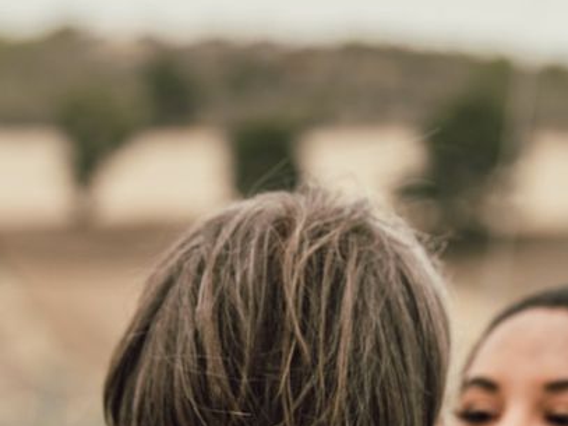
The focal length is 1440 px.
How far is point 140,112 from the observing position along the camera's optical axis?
2546 centimetres

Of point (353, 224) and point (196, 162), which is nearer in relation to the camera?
point (353, 224)

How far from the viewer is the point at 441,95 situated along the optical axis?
2811 cm

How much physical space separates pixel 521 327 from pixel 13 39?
23891 mm

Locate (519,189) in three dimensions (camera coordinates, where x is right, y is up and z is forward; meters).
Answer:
(4.08, 0.41, 24.86)

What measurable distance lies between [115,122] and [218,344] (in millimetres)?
23442

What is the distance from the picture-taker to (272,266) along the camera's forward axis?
1.93 metres

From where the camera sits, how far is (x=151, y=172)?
2567cm

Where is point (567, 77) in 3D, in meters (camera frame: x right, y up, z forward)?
(5.82, 2.78, 29.49)

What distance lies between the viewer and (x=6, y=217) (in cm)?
2402

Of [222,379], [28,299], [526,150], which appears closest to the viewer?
[222,379]

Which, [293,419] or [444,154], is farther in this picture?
[444,154]

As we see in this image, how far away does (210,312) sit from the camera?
6.25 feet

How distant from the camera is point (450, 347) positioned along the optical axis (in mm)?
2028

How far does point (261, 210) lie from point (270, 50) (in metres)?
26.2

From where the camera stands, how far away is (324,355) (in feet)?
6.23

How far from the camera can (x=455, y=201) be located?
52.5 feet

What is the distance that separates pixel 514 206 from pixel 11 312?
838 centimetres

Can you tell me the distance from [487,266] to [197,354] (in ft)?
67.6

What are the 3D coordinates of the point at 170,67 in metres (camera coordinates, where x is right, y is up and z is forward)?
(-2.08, 2.67, 26.67)

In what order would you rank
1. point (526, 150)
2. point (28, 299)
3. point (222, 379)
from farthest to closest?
point (526, 150) → point (28, 299) → point (222, 379)

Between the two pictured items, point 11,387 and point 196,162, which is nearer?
point 11,387

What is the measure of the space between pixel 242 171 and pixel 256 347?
1906 cm
